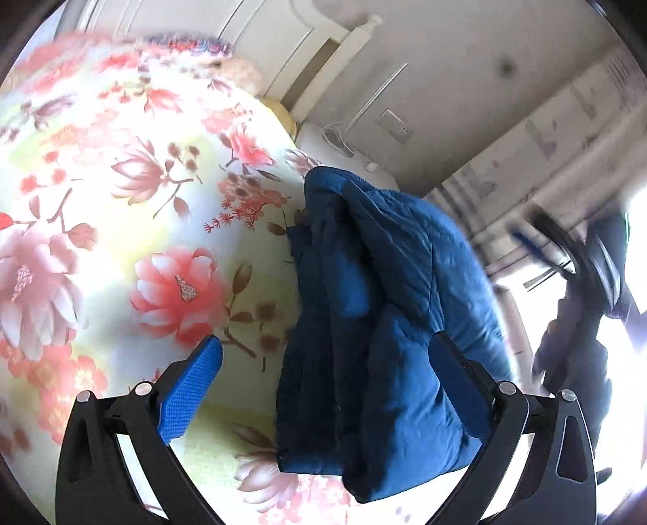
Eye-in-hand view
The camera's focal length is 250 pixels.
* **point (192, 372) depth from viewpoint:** 8.0 cm
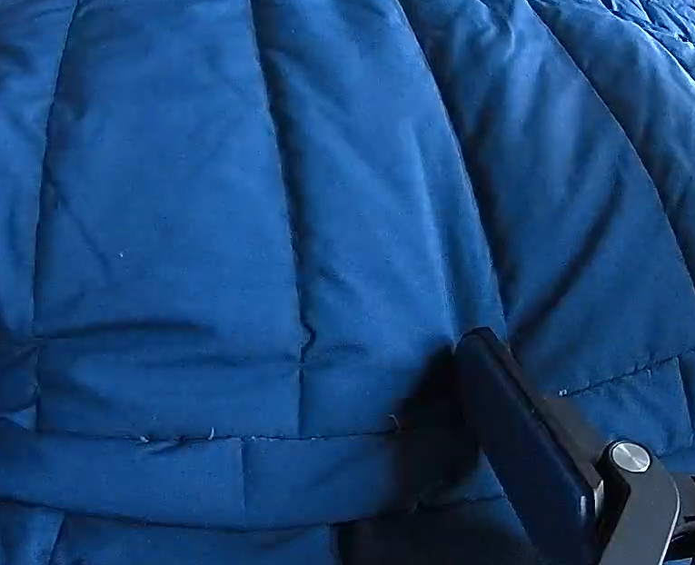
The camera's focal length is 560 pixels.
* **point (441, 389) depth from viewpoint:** 11.9 cm
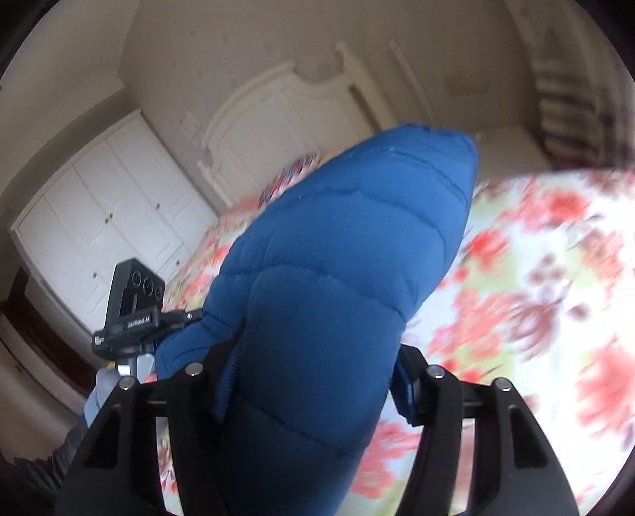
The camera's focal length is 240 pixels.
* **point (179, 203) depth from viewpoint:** 210.2 cm
